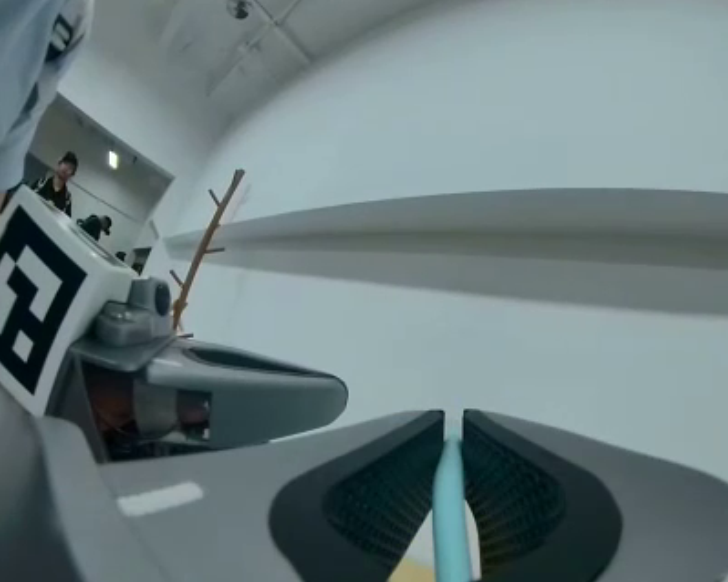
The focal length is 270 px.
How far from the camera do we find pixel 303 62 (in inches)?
81.94

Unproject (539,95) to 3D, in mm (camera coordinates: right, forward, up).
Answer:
(363, 447, 448)

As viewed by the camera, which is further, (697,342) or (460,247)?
(460,247)

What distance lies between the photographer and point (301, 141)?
3.705ft

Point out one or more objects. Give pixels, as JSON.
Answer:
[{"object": "straw", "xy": [446, 544]}]

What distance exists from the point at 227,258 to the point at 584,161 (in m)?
1.681

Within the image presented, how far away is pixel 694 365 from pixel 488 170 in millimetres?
525

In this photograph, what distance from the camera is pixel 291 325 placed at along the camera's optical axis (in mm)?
949

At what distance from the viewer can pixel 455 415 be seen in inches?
19.79

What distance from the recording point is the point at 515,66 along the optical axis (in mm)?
535

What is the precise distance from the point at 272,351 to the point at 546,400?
2.782ft

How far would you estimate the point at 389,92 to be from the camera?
86.4 centimetres

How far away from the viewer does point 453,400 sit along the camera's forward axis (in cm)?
51.6

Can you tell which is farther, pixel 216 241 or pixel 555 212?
pixel 216 241

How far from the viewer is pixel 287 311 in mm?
990

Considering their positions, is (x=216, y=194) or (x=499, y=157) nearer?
(x=499, y=157)

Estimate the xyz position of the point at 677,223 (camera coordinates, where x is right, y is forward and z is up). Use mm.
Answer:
(533, 270, 118)

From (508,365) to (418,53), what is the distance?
3.903 feet
